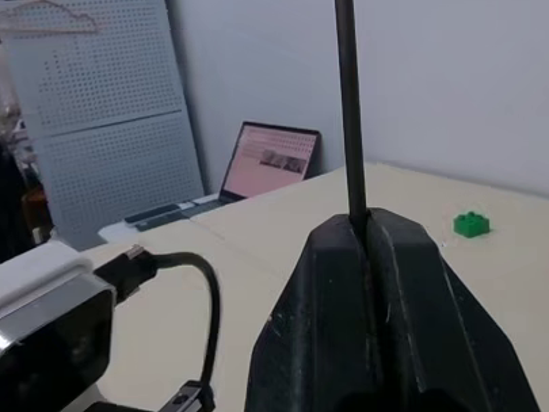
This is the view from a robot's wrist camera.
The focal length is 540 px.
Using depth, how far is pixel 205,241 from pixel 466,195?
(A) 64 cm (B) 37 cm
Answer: (B)
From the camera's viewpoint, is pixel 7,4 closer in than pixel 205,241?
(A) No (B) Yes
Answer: (A)
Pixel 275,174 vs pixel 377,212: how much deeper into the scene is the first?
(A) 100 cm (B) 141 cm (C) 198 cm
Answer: (A)
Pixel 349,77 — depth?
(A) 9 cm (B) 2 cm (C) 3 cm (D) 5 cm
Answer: (A)
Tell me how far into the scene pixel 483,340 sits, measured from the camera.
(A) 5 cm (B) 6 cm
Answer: (B)
